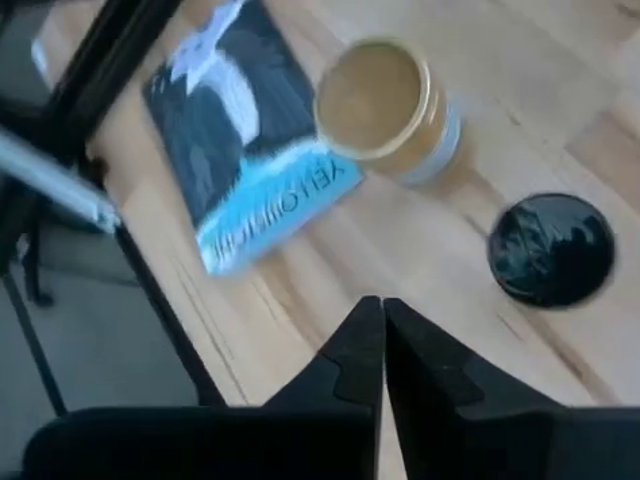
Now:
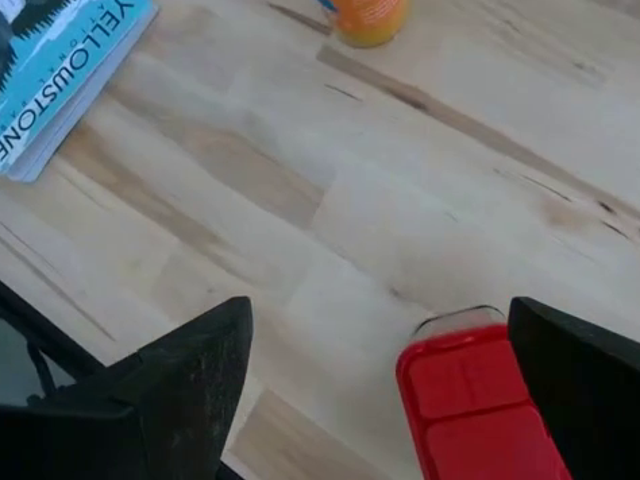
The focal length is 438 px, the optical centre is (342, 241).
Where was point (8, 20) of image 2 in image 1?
[243, 143]
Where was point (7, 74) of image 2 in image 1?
[231, 188]
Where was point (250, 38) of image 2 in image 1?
[438, 239]
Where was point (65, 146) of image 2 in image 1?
[262, 264]
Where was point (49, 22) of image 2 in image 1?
[273, 156]
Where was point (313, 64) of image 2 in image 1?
[489, 288]
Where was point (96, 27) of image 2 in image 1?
[310, 179]
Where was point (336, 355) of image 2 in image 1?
out of view
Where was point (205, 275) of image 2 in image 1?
hidden
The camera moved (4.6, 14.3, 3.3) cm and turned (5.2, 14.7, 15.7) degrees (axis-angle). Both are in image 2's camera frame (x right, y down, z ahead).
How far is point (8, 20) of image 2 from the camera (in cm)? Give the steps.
Match in image 1: (243, 143)
Lens distortion: small
With the camera's turn undone = (243, 143) rotated by (-5.2, -14.7, -15.7) degrees = (98, 225)
Parallax in y = 225 - 20 = 205 px
Pixels from centre = 225 - 241 = -16 px
Depth = (focal length · move down - pixels from centre · move ahead) / parallax = (438 · 14.3 - (-16) · 3.3) / 205 = (6263.4 - (-52.8)) / 205 = 6316.2 / 205 = 30.8 cm
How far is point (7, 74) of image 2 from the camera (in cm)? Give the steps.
Match in image 1: (231, 188)
Lens distortion: small
With the camera's turn undone = (231, 188) rotated by (-5.2, -14.7, -15.7) degrees = (96, 276)
Parallax in y = 276 - 74 = 202 px
Pixels from centre = 276 - 241 = 35 px
Depth = (focal length · move down - pixels from centre · move ahead) / parallax = (438 · 14.3 - 35 · 3.3) / 202 = (6263.4 - 115.5) / 202 = 6147.9 / 202 = 30.4 cm
